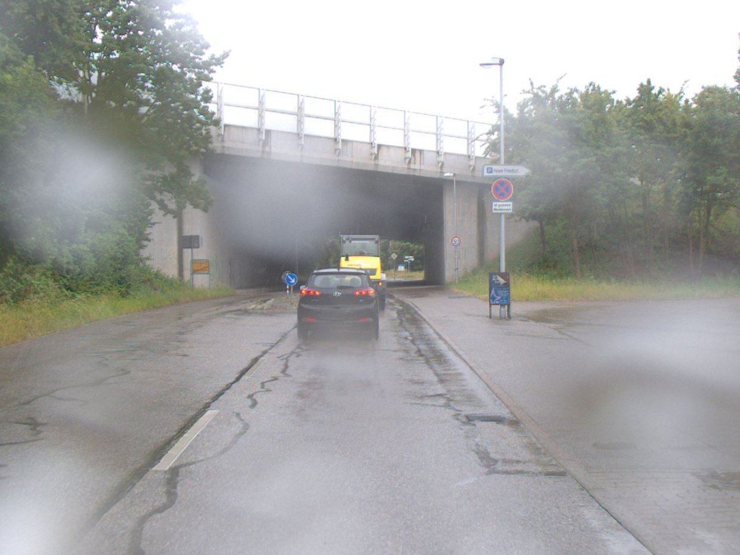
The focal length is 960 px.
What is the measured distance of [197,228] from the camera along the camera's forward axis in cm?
5350

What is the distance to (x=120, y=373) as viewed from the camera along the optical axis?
13.3 meters

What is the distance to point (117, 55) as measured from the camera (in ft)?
126

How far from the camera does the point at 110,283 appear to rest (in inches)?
1307

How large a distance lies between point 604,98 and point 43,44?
31.7 metres

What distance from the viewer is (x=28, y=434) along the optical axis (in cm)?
854

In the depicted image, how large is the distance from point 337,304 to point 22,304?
6.51 metres

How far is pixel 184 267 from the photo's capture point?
53043 millimetres

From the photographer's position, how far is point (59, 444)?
809cm

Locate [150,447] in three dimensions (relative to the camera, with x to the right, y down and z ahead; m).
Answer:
(-1.83, 1.35, 8.02)

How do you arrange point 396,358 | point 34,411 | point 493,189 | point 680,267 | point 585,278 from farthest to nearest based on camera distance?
point 680,267 > point 585,278 > point 493,189 > point 396,358 > point 34,411

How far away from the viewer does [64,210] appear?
85.0 feet

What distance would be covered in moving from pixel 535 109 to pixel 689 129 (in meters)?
18.1

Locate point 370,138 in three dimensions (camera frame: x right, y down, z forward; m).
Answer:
(0.01, -8.11, 58.76)

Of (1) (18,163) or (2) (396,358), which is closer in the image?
(2) (396,358)

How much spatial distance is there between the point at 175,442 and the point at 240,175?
172ft

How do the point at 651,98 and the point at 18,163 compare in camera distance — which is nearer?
the point at 18,163

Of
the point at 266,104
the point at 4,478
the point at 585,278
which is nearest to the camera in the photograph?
the point at 4,478

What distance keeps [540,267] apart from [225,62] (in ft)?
81.2

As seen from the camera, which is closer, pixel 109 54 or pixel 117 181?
pixel 117 181

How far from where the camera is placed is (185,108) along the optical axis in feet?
144

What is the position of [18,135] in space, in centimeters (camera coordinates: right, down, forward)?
(-805, -309, 2205)

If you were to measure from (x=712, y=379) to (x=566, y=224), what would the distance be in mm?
42084
